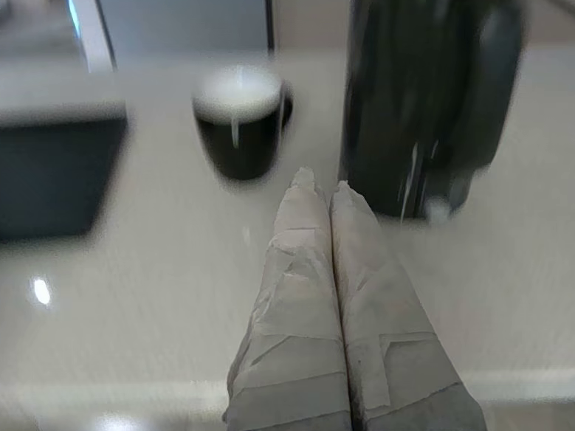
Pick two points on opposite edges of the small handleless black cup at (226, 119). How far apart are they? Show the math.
Physical span ≈ 8.4 cm
Opposite edges: (195, 112), (282, 132)
Span in pixels = √((282 − 195)² + (132 − 112)²) = 89 px
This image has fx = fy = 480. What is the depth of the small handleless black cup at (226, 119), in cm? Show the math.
Depth = focal length × physical span / span in pixels = 480 × 8.4 / 89 = 45.3 cm
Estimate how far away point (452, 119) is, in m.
0.37
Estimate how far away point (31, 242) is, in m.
0.41
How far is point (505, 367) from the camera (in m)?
0.34
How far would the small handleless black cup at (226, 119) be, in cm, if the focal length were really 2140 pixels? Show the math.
Depth = focal length × physical span / span in pixels = 2140 × 8.4 / 89 = 202.0 cm
